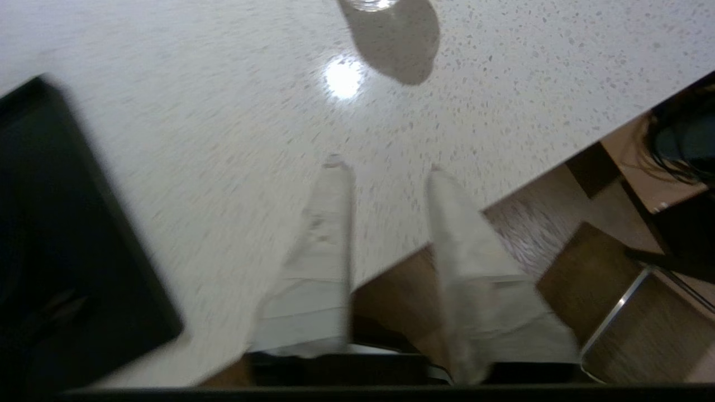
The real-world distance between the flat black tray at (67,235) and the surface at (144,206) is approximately 2.8 inches.
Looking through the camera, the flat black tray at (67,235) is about 11.8 inches away.
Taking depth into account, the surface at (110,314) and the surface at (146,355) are 1.8 inches apart.
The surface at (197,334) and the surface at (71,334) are 4.3 inches apart.
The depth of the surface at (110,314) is 11.7 inches.
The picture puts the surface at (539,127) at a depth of 10.7 inches.
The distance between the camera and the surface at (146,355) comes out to 11.7 inches.
